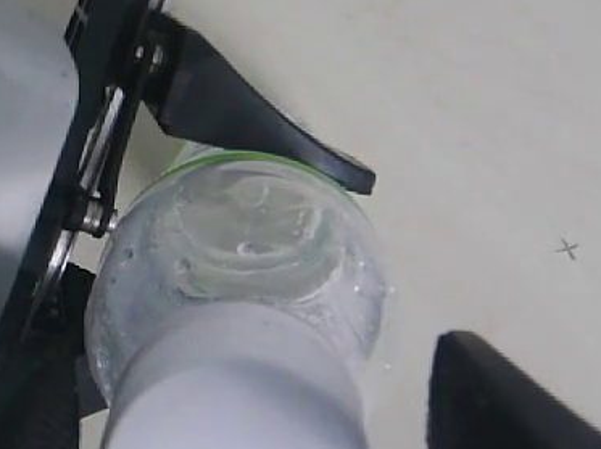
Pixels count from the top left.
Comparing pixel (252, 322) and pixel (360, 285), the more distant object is pixel (360, 285).
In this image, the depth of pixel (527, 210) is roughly 0.336 m.
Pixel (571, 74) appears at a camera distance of 0.333 m.
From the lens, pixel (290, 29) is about 0.335 m away.
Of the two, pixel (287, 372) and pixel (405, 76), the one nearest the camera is pixel (287, 372).
